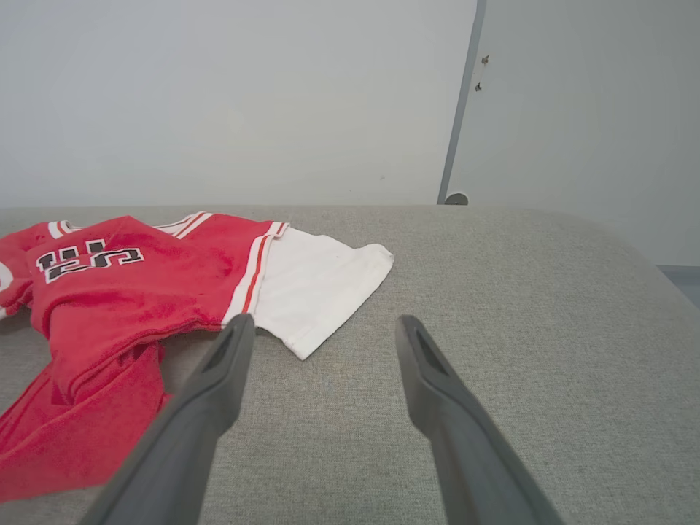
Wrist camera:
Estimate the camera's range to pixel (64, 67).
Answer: Maybe 462mm.
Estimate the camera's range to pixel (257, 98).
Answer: Maybe 514mm.
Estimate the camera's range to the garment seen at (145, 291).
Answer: Maybe 214mm.
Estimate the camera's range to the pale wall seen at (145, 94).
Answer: Maybe 496mm.
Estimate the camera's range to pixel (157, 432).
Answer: Maybe 66mm.
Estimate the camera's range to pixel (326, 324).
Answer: Maybe 262mm.
